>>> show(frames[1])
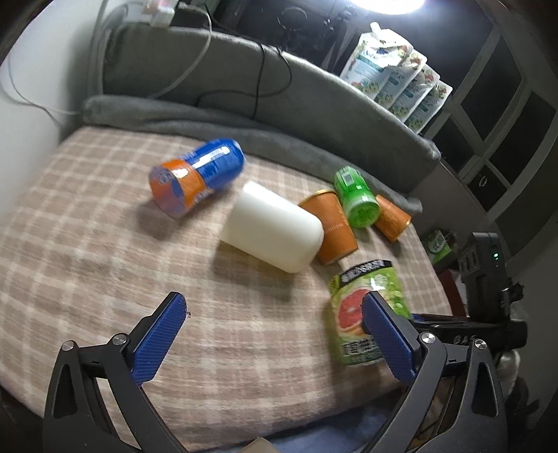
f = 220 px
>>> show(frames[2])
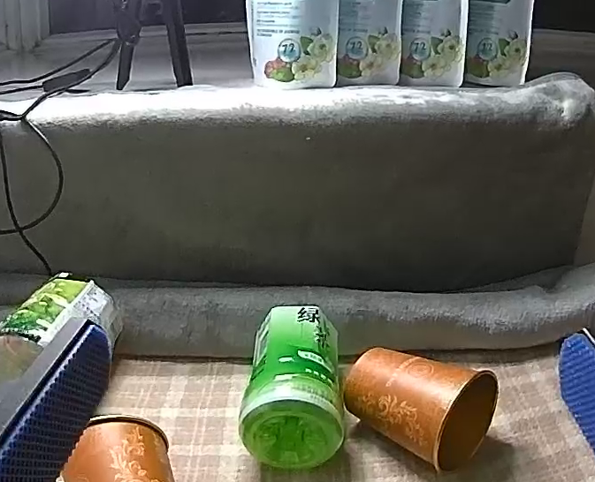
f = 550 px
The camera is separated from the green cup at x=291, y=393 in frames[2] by 30.9cm.
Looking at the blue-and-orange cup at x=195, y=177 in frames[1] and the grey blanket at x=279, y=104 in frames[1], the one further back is the grey blanket.
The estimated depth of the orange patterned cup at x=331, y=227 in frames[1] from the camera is 25.3cm.
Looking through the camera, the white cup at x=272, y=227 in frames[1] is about 20.0cm away.
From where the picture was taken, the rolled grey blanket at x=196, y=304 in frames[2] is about 42.9cm away.
